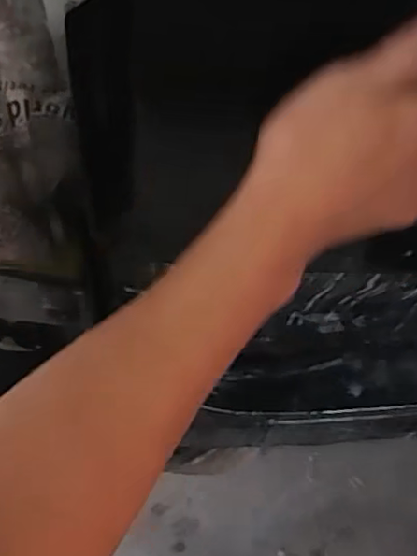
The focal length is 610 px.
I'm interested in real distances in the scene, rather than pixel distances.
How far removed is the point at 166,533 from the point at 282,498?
23.8cm

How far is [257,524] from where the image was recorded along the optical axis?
117.1 centimetres

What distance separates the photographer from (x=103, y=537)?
0.246 meters

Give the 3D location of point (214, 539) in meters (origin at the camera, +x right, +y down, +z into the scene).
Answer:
(0.012, 0.514, 1.162)

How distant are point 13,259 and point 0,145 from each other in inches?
3.63

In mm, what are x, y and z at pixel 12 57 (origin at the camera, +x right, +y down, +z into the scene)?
(-103, -114, 332)

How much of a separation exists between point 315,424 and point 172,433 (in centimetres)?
39.5

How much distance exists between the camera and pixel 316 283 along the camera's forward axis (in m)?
0.518

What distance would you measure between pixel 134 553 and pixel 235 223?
105.5cm

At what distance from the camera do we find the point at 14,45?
1.081 ft

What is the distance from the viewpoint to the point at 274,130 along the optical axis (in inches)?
11.08

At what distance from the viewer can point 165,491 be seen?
119.9 cm

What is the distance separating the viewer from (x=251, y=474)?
1.205m

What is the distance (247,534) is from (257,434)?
0.617 metres

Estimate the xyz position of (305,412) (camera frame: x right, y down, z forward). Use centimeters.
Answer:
(10.1, 14.2, 62.9)

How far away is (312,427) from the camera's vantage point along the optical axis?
0.641m

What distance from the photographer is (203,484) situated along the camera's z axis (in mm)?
1207
